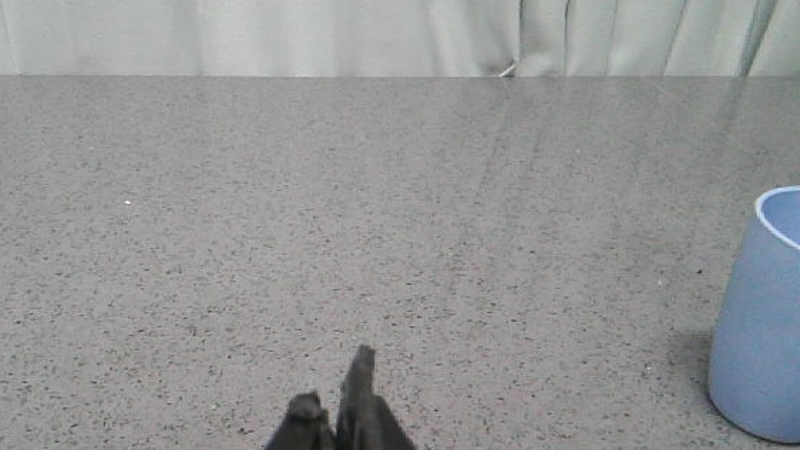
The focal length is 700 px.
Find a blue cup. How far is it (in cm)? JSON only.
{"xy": [760, 318], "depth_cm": 31.1}
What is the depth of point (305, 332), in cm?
39.6
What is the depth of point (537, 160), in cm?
60.0
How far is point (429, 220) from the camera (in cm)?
50.7
